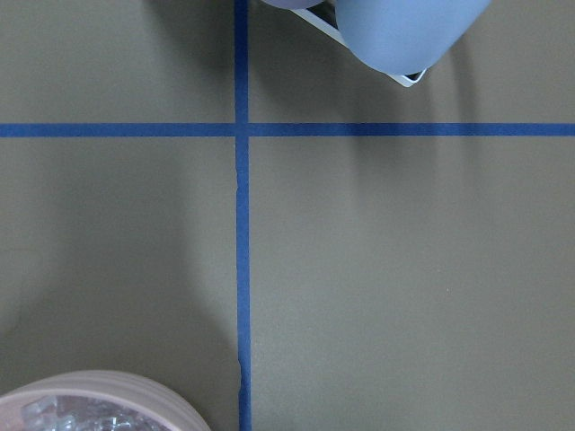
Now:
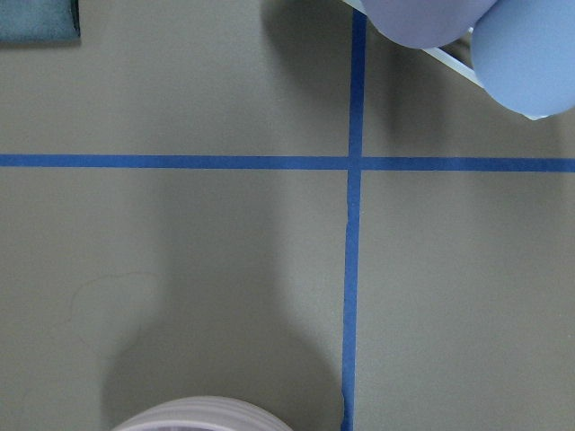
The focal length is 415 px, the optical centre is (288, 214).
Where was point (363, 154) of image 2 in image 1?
[249, 120]
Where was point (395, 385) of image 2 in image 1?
[290, 348]
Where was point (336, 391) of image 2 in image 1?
[232, 359]
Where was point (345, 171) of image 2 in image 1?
[232, 138]
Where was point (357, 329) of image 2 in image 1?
[250, 294]
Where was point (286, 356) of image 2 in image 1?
[180, 326]
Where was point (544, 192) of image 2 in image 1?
[420, 155]
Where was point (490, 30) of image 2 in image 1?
out of view
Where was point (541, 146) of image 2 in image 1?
[415, 112]
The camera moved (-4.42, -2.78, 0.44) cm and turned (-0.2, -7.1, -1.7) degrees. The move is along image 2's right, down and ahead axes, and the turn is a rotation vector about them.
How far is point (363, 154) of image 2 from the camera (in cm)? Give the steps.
Match in image 1: (249, 120)
Lens distortion: small
Without the rotation = (249, 120) rotated by (0.2, 7.1, 1.7) degrees = (303, 118)
Parallax in x = 303 - 363 = -60 px
Pixels from centre = 303 - 288 = 15 px
Depth = (focal length * move right - pixels from centre * move ahead) / parallax = (415 * (-4.42) - 15 * 0.44) / (-60) = (-1834.3 - 6.6) / (-60) = -1840.9 / (-60) = 30.7 cm
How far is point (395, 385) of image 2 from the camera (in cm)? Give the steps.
Match in image 1: (290, 348)
Lens distortion: small
Without the rotation = (290, 348) rotated by (0.2, 7.1, 1.7) degrees = (338, 348)
Parallax in x = 338 - 395 = -57 px
Pixels from centre = 338 - 288 = 50 px
Depth = (focal length * move right - pixels from centre * move ahead) / parallax = (415 * (-4.42) - 50 * 0.44) / (-57) = (-1834.3 - 22) / (-57) = -1856.3 / (-57) = 32.6 cm
